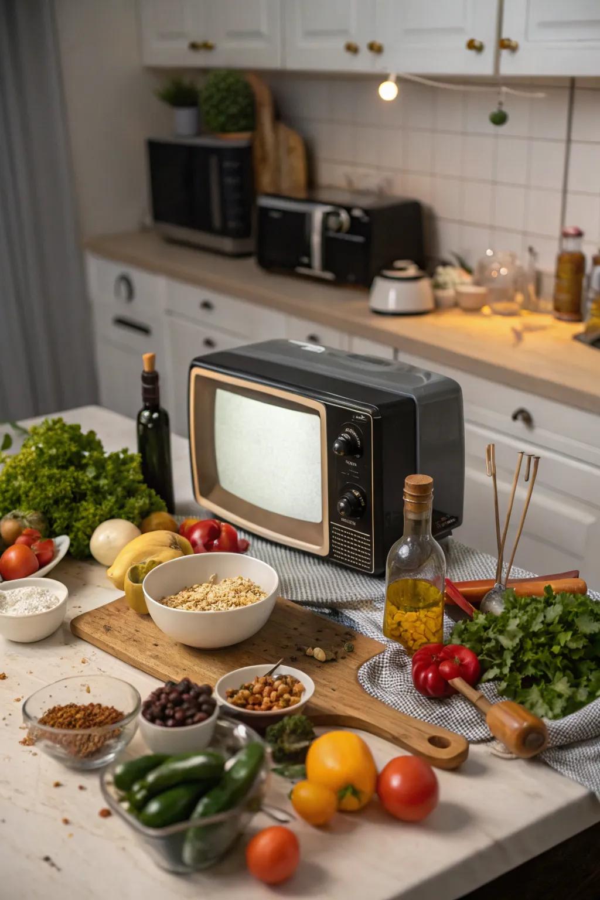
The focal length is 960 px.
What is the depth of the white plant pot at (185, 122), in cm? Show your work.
Endpoints: (185, 107), (185, 137)
True size ~ 11.8 cm
Size in pixels = 137 - 107 = 30 px
Depth = focal length * true size / size in pixels = 960 * 11.8 / 30 = 377.6 cm
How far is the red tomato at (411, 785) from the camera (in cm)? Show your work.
Endpoints: (408, 754), (408, 823)
True size ~ 6.9 cm
Size in pixels = 823 - 754 = 69 px
Depth = focal length * true size / size in pixels = 960 * 6.9 / 69 = 96.0 cm
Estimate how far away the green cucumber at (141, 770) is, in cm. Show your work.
Endpoints: (119, 790), (163, 754)
True size ~ 5.5 cm
Size in pixels = sqrt((163 - 119)**2 + (790 - 754)**2) = 57 px
Depth = focal length * true size / size in pixels = 960 * 5.5 / 57 = 92.6 cm
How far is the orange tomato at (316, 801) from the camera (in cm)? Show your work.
Endpoints: (313, 783), (313, 826)
True size ~ 4.3 cm
Size in pixels = 826 - 783 = 43 px
Depth = focal length * true size / size in pixels = 960 * 4.3 / 43 = 96.0 cm
